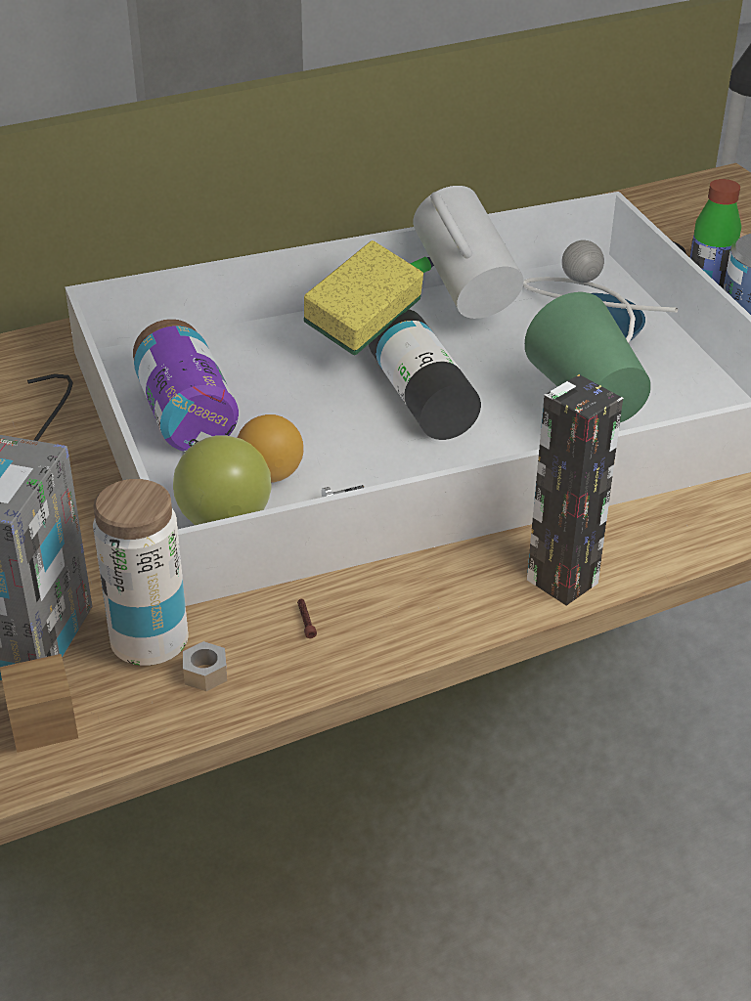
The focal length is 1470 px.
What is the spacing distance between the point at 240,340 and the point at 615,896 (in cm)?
90.3

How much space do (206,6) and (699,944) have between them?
1.923 metres

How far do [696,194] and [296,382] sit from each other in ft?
2.007

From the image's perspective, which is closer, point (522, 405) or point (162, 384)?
point (162, 384)

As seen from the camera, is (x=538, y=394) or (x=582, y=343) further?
(x=538, y=394)

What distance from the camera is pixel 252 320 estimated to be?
1.513m

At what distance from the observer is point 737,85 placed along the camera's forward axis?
2.795 meters

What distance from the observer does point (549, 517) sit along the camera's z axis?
1.149 m

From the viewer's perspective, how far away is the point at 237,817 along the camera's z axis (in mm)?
1986

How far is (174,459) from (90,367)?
125 millimetres

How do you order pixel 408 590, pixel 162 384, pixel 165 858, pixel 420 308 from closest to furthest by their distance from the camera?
1. pixel 408 590
2. pixel 162 384
3. pixel 420 308
4. pixel 165 858

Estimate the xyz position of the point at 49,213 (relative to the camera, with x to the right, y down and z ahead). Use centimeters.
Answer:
(-33.3, -29.3, 149.9)

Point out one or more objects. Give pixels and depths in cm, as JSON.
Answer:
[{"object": "bolt", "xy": [309, 628], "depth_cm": 114.8}, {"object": "sponge", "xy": [363, 297], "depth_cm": 137.3}]

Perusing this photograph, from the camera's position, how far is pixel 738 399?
140.7 centimetres

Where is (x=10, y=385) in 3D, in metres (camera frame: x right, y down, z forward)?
(-0.354, -0.111, 1.423)

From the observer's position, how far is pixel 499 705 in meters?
2.150

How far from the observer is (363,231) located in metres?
1.684

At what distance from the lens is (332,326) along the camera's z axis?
137.0 centimetres
